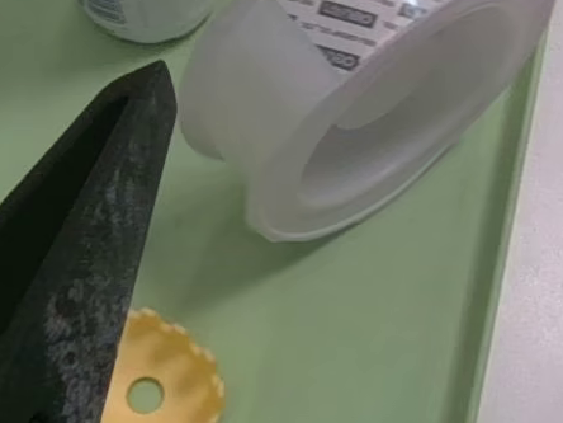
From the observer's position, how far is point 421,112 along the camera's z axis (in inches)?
10.00

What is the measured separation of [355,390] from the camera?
0.814ft

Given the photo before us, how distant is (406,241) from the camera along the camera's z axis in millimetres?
266

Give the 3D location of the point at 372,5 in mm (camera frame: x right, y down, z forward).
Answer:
(21, -47, 183)

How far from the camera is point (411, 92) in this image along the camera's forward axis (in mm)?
251

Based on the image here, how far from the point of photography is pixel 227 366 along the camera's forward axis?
0.823ft

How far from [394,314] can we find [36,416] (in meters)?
0.184

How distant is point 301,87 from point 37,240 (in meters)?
0.103

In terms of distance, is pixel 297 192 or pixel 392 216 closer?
pixel 297 192

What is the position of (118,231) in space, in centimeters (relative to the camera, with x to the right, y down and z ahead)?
(-1.9, 0.2, 10.3)

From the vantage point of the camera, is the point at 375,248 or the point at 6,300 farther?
the point at 375,248

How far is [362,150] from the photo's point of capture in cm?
25.5

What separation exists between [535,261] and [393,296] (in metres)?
0.050

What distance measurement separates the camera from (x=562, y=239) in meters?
0.268

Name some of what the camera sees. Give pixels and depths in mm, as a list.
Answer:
- cup (368, 51): 180 mm

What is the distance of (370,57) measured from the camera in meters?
0.180

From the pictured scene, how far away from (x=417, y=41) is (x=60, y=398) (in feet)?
0.406
